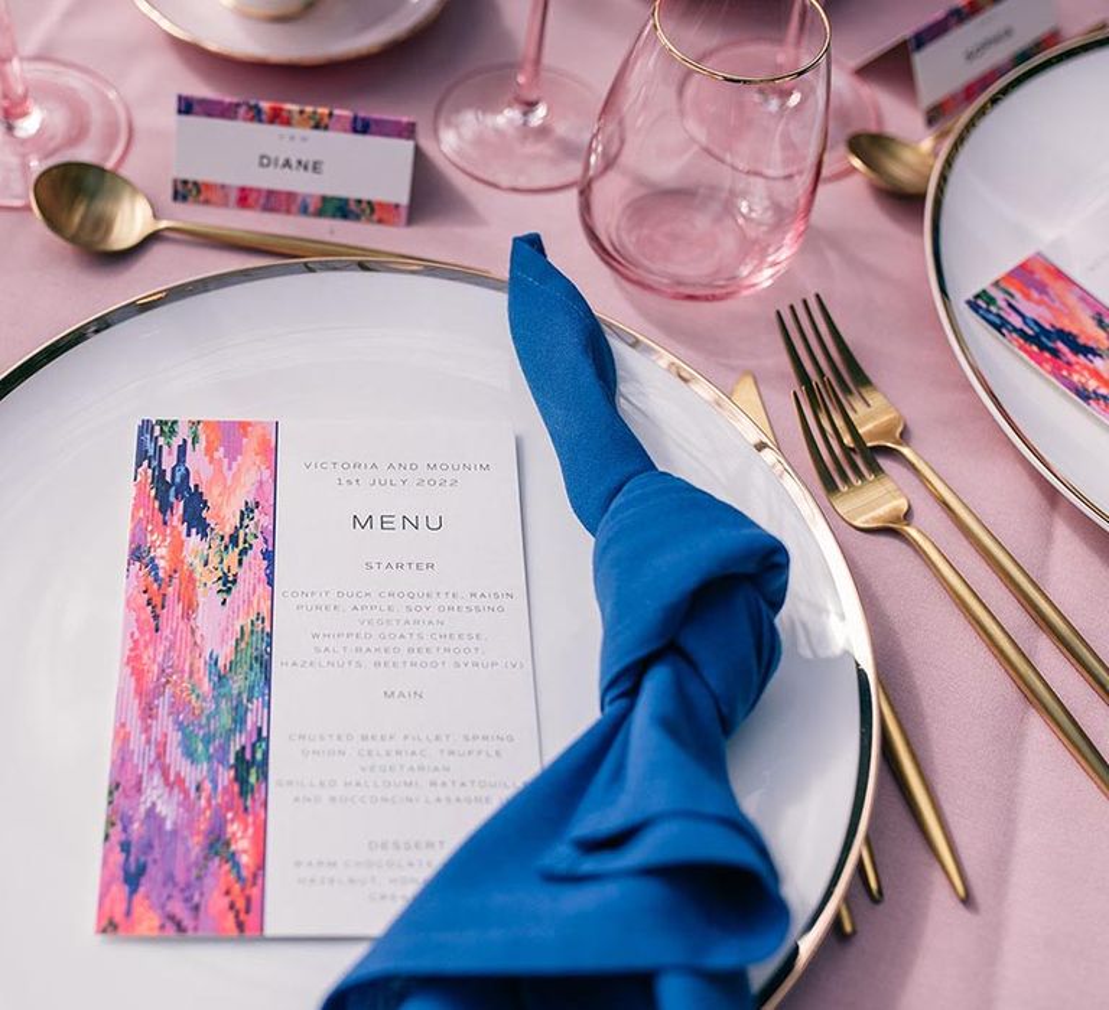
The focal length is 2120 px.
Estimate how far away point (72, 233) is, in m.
0.820
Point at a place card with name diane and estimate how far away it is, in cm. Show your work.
Position in the image: (295, 159)
Opposite edges: (176, 147), (410, 173)
Span in pixels = sqrt((410 - 176)^2 + (173 - 147)^2) = 235 px
Real span: about 9.4 cm
Distance from the camera = focal length * real span / span in pixels = 2120 * 9.4 / 235 = 84.8 cm
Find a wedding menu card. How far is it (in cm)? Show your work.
Position in the image: (314, 671)
Opposite edges: (231, 931), (392, 424)
Span in pixels = sqrt((392 - 231)^2 + (931 - 424)^2) = 532 px
Real span: about 17.2 cm
Distance from the camera = focal length * real span / span in pixels = 2120 * 17.2 / 532 = 68.5 cm
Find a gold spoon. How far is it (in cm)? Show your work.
Position in the image: (135, 220)
Opposite edges: (31, 194), (403, 257)
Span in pixels = sqrt((403 - 31)^2 + (257 - 194)^2) = 377 px
Real span: about 14.8 cm
Distance from the camera = focal length * real span / span in pixels = 2120 * 14.8 / 377 = 83.2 cm
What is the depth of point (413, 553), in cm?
71.4
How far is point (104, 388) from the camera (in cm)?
73.8
